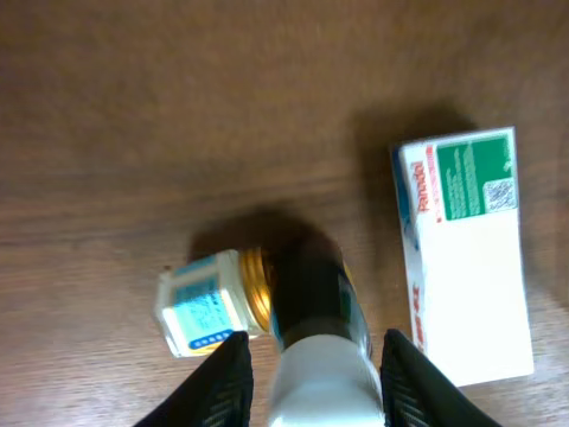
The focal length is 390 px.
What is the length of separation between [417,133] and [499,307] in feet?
0.305

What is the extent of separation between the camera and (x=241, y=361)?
0.280 feet

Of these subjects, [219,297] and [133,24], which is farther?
[133,24]

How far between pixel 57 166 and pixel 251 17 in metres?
0.119

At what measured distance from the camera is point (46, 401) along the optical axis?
0.709 feet

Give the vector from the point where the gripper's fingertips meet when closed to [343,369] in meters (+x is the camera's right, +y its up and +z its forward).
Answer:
(0.006, -0.003, -0.004)

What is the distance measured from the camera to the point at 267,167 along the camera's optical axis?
0.637 feet

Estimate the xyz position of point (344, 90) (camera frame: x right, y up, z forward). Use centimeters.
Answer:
(3.0, 6.0, 18.7)

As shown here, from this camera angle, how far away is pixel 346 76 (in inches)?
7.32

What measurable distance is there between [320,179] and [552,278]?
0.139 meters

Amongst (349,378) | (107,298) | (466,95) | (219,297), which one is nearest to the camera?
(349,378)

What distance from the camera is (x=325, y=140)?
0.627 ft

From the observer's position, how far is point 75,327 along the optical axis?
0.688 feet

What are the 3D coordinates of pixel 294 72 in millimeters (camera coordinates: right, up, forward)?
(5, 68, 187)

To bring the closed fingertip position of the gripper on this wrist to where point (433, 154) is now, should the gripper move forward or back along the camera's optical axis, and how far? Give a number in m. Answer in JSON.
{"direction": "forward", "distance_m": 0.067}

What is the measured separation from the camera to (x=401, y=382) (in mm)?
72

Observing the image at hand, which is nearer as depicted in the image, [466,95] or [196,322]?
[196,322]

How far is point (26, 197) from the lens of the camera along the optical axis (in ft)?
0.657

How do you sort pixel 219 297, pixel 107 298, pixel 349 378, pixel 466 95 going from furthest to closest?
1. pixel 107 298
2. pixel 466 95
3. pixel 219 297
4. pixel 349 378

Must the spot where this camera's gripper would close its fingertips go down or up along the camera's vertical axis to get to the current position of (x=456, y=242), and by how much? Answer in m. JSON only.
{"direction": "up", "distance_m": 0.021}

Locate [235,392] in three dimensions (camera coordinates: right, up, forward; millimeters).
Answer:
(-10, -37, 81)

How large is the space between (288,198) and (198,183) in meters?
0.045

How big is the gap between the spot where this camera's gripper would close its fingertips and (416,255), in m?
0.098

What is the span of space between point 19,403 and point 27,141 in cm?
13.9

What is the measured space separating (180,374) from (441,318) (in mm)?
139

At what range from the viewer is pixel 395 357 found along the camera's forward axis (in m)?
0.078
